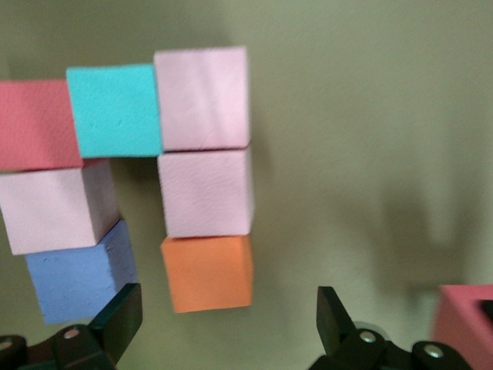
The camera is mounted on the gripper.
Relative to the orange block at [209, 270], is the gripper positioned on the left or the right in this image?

right

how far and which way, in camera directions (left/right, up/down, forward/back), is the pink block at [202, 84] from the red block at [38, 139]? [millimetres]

right 115 mm, up 33 mm, back 12 mm

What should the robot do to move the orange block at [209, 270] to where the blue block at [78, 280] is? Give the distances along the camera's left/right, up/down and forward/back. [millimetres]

left 103 mm, down 11 mm, forward 8 mm

